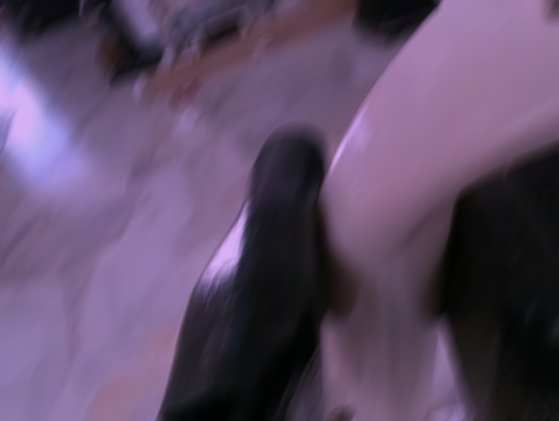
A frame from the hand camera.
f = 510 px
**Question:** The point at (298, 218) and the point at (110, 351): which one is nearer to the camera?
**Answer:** point at (298, 218)

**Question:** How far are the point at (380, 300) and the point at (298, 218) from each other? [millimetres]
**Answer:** 19

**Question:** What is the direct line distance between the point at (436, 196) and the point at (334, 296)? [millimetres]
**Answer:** 25

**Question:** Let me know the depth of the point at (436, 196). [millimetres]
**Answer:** 60

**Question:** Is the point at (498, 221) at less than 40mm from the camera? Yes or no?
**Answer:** no

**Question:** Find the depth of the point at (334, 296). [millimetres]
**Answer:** 77

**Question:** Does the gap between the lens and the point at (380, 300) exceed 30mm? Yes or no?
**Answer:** yes

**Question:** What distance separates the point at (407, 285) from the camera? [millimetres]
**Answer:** 72

